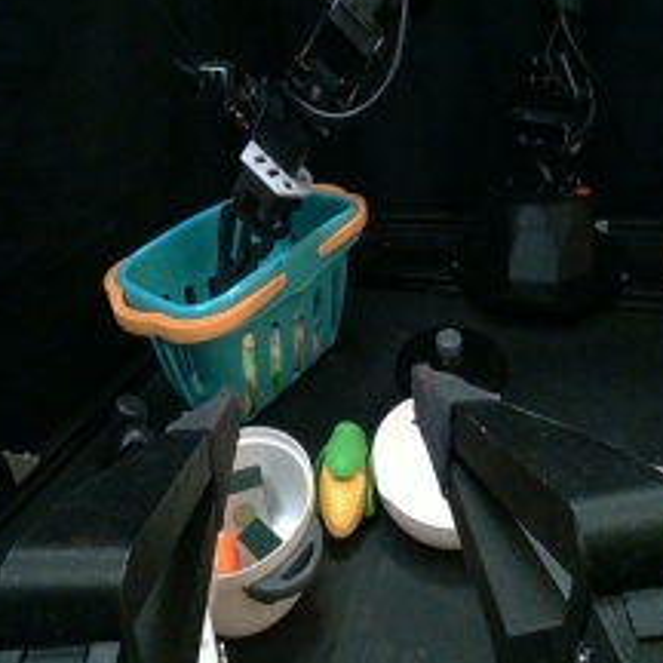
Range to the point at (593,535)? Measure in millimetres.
74 millimetres.
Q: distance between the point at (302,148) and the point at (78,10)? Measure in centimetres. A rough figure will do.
27 centimetres.
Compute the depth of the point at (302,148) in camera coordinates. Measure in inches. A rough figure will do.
19 inches.
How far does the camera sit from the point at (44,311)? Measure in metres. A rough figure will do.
0.49 metres.
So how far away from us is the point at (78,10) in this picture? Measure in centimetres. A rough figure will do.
49 centimetres.
